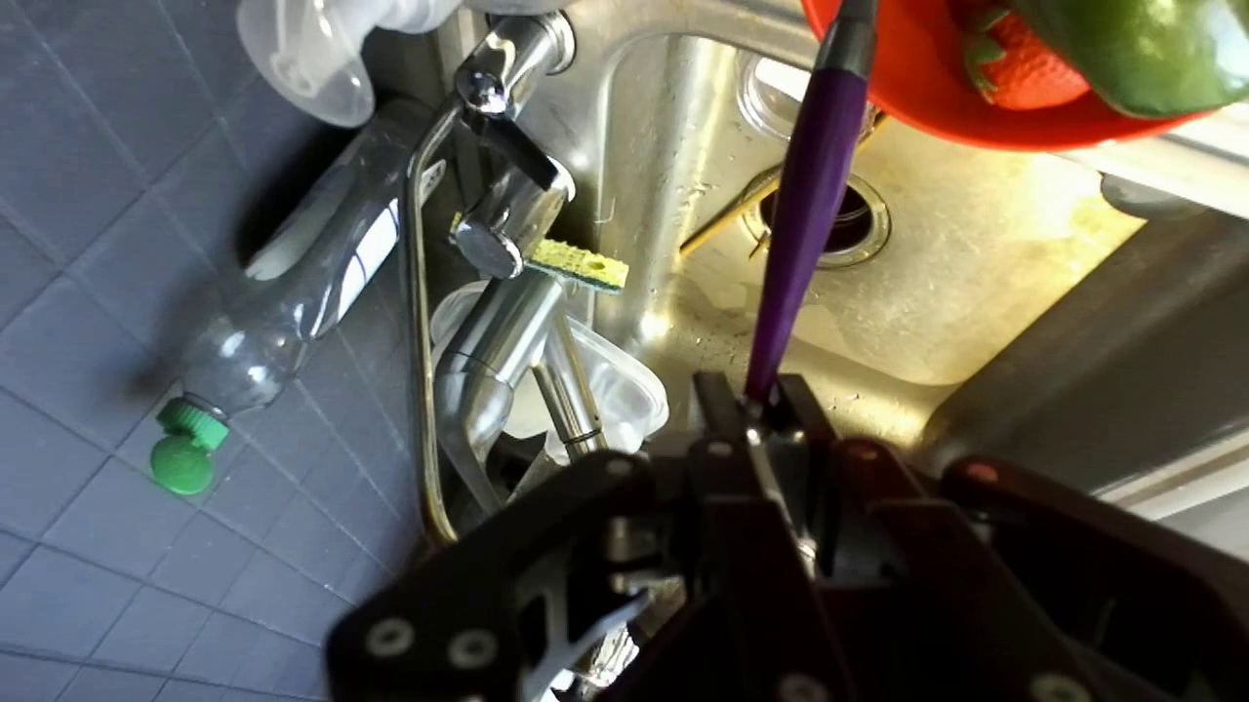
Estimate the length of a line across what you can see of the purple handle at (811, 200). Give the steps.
True span ≈ 1.3 cm
Opposite edges: (777, 190), (840, 209)
Apparent span = √((840 - 777)² + (209 - 190)²) = 66 px
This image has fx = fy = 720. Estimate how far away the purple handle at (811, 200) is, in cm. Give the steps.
Depth = focal length × true span / apparent span = 720 × 1.3 / 66 = 14.2 cm
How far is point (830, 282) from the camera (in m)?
0.631
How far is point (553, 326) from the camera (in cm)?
52.0
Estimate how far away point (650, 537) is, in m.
0.120
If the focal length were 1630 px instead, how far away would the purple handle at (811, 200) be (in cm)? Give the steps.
Depth = focal length × true span / apparent span = 1630 × 1.3 / 66 = 32.1 cm
